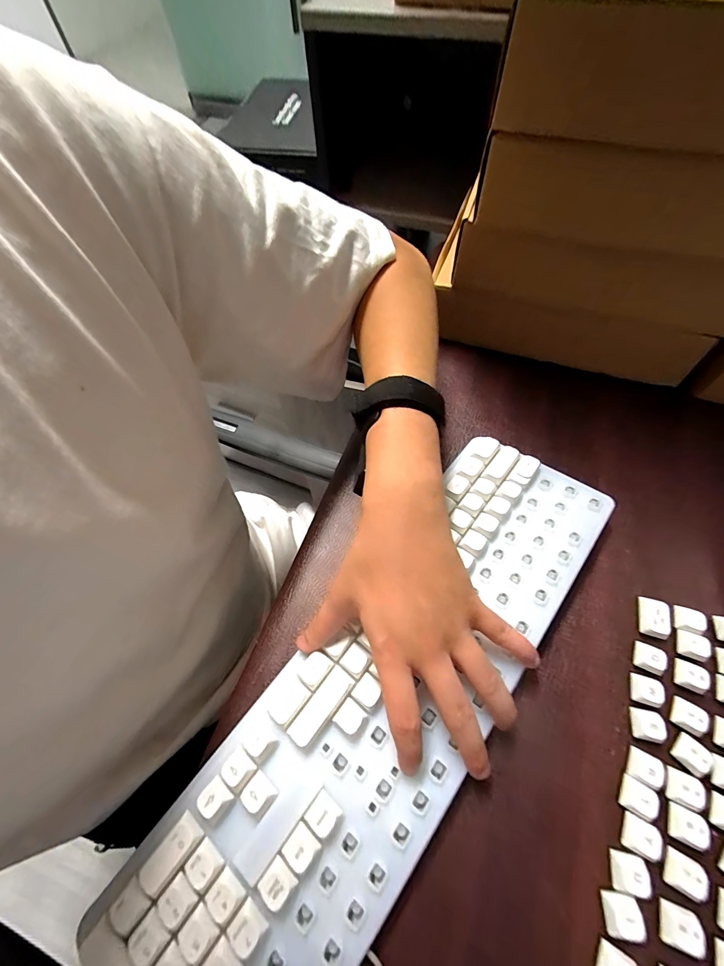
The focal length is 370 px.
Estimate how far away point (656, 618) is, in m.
0.275
